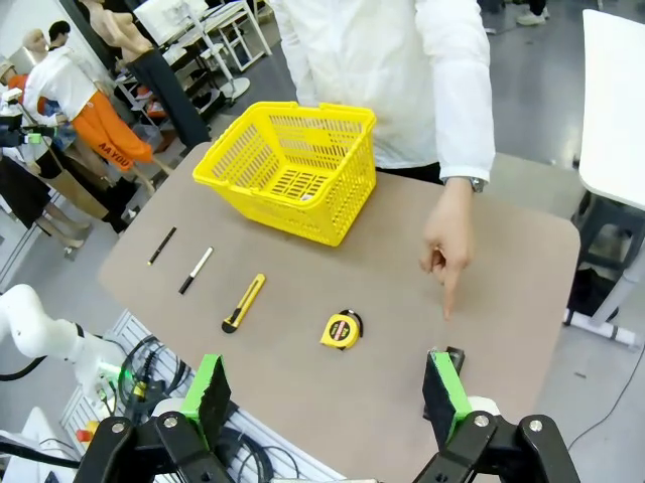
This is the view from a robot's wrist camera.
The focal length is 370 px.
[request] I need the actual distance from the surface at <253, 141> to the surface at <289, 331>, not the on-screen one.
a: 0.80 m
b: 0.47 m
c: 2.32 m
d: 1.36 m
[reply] b
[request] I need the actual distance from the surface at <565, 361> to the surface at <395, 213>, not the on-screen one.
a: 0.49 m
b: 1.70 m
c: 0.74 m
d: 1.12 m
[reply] d
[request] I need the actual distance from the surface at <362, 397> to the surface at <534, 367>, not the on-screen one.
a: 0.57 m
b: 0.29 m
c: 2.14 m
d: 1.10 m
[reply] b
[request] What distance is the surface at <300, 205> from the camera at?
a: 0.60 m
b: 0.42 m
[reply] a
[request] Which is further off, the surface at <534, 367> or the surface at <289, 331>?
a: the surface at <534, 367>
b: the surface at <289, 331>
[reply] b
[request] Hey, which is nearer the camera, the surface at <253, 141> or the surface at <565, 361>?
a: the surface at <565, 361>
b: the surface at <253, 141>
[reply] b
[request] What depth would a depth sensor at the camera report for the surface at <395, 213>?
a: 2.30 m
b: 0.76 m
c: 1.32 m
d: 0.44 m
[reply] b
